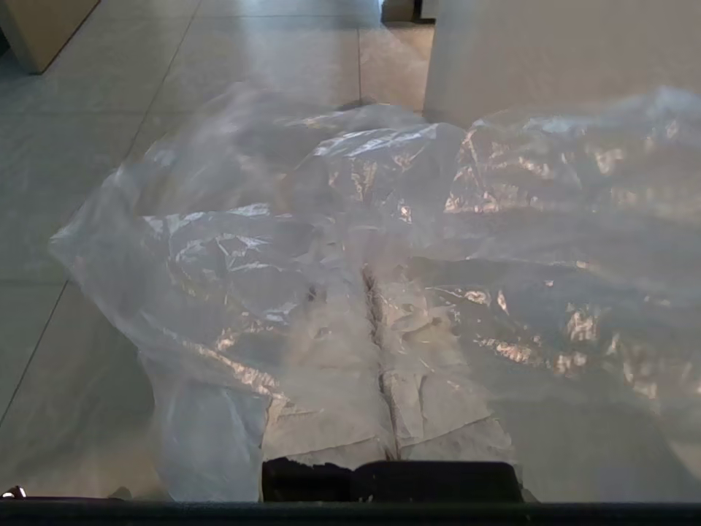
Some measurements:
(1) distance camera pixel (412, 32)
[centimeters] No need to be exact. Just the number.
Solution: 159
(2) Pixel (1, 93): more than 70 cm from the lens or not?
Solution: yes
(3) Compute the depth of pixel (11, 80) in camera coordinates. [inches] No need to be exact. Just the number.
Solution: 54
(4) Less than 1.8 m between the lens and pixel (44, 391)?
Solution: yes
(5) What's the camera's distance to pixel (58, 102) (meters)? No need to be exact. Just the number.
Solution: 1.30
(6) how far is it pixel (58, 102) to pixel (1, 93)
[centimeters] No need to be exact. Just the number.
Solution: 20
